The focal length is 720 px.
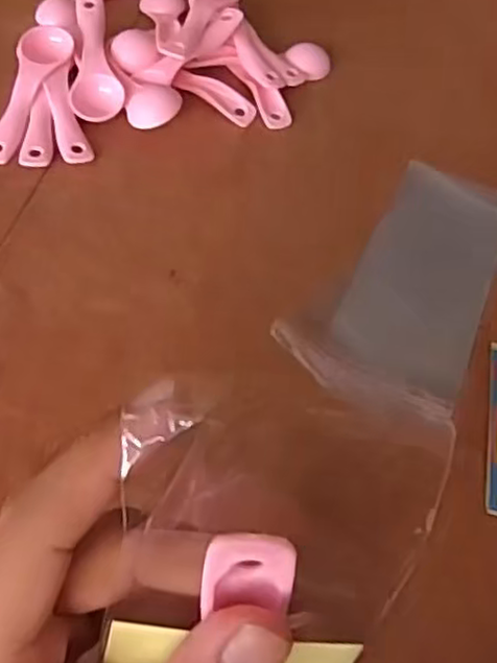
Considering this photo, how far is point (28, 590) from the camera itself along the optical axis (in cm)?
14.6

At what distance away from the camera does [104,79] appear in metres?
0.464

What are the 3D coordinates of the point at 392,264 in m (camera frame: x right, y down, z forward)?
(0.084, -0.040, 0.424)

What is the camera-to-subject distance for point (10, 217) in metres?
0.407

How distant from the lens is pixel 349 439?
0.353m

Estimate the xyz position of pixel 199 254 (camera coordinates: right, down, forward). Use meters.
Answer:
(-0.028, -0.045, 0.411)

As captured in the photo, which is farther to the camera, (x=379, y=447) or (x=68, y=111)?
(x=68, y=111)

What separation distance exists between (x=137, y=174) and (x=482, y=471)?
0.841 feet

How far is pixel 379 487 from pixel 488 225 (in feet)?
0.643

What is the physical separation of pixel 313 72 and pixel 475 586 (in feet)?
1.183

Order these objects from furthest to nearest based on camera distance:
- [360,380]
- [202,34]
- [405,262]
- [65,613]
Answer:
[202,34], [405,262], [360,380], [65,613]

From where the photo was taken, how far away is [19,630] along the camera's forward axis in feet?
0.483

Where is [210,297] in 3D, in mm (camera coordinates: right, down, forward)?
(-21, -20, 398)

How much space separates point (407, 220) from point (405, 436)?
15.0 cm

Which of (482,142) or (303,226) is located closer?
(303,226)

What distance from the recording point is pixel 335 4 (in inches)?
23.18

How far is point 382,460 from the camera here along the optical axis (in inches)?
13.79

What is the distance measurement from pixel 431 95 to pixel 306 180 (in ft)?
0.454

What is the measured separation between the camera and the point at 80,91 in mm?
459

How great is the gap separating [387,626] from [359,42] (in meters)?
0.426

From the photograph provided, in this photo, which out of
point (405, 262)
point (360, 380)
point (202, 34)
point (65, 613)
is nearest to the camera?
point (65, 613)

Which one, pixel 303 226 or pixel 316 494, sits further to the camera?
pixel 303 226

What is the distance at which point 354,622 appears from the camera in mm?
310
